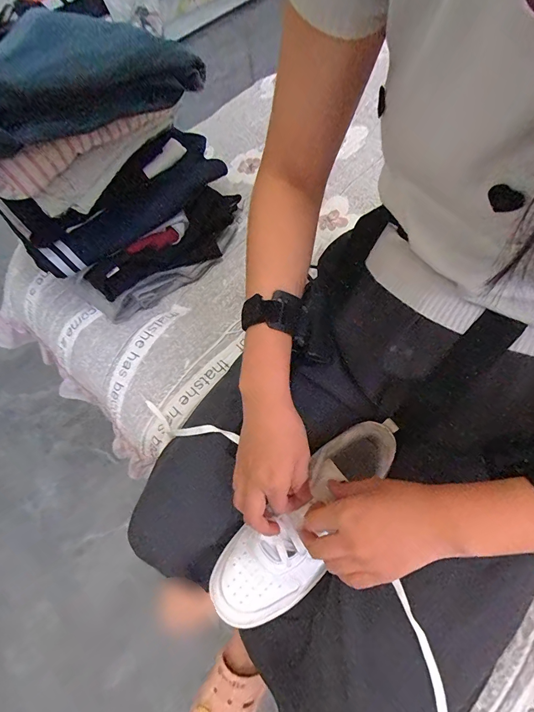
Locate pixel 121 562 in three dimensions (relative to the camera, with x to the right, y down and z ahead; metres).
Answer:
(-0.335, 0.476, 0.831)

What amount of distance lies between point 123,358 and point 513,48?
519 mm

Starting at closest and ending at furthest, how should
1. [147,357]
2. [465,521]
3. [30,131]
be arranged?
[465,521] < [30,131] < [147,357]

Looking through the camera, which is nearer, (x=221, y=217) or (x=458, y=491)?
(x=458, y=491)

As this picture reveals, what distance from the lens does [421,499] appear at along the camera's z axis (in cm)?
27.7

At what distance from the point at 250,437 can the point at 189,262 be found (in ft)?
1.192

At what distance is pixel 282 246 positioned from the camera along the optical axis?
33.0 cm

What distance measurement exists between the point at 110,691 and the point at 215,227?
91.5 cm

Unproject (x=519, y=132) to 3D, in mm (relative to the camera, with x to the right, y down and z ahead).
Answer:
(121, -107, 172)

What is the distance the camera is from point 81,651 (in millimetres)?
735

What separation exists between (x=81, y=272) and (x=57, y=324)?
4.66 inches

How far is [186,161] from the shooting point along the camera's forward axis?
613 mm

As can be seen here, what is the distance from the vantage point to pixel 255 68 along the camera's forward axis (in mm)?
2194

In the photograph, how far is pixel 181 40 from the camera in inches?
73.40

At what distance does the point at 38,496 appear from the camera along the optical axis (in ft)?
2.960

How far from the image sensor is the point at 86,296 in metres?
0.575

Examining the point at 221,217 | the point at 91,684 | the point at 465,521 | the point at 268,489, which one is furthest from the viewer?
the point at 91,684

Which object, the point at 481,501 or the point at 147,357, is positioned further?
the point at 147,357

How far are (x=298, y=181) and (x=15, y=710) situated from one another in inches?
43.36

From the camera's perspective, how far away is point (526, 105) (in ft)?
0.531

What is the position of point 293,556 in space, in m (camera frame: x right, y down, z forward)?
(0.027, 0.200, 0.360)

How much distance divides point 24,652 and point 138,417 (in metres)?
0.671

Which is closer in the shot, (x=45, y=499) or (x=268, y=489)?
(x=268, y=489)
